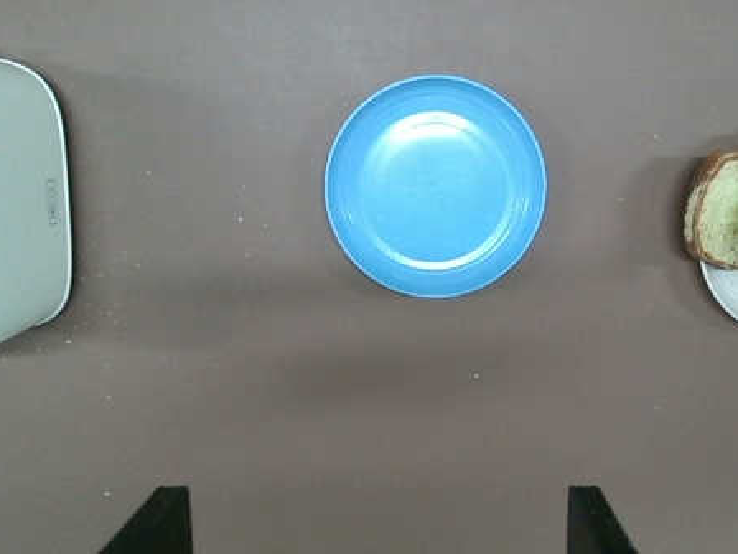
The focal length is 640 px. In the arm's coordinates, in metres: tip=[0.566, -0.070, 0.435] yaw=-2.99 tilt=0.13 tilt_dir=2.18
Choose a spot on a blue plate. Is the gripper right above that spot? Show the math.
Blue plate: pixel (437, 188)
Going straight down, the gripper lands at: (383, 228)
Offset right in the image ≈ 0.051 m
Offset up in the image ≈ 0.035 m
Image right, in the arm's axes = (cos(yaw), sin(yaw)) = (cos(-2.99), sin(-2.99)) = (-0.989, -0.151)
Image up, in the arm's axes = (-sin(yaw), cos(yaw)) = (0.151, -0.989)
Move = offset right × image right + offset up × image up = 0.051 × (-0.989, -0.151) + 0.035 × (0.151, -0.989) = (-0.045, -0.042) m
Goal = tip + move = (0.566, -0.070) + (-0.045, -0.042) = (0.521, -0.112) m
Length of the move = √((-0.045)² + (-0.042)²) = 0.062 m
Lined up (within 0.02 m)? 0.062 ≥ 0.02, so no
